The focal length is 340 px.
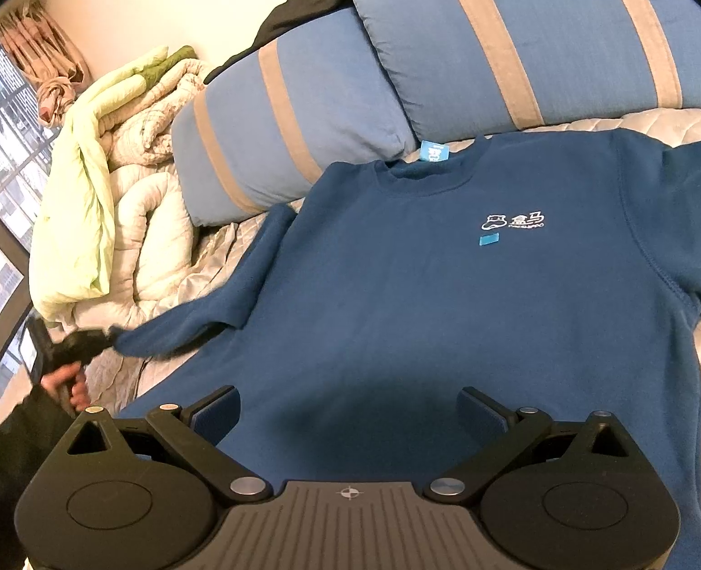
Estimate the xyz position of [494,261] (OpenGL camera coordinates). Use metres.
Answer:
(0.117, 0.020, -0.259)

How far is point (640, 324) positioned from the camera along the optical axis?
14.3cm

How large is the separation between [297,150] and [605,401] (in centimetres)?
57.5

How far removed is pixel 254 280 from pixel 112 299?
0.443m

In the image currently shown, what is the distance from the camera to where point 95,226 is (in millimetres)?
548

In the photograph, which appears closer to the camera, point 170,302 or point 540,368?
point 540,368

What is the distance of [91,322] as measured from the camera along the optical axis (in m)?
0.629

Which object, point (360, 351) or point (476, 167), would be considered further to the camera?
point (476, 167)

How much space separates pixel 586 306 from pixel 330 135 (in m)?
0.470

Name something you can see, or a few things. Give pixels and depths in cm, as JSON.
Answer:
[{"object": "sweatshirt", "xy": [442, 286], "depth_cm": 27.1}]

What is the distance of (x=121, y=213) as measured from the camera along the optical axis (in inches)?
25.02

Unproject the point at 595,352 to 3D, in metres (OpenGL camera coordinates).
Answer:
(0.139, -0.036, -0.154)

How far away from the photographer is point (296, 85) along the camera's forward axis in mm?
506

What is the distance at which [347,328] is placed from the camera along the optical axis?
29.2 centimetres

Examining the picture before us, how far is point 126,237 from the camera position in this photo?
64.3cm

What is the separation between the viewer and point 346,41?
1.473 feet

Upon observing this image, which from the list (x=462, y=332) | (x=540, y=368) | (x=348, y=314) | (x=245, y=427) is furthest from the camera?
(x=348, y=314)

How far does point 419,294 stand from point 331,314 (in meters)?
0.087
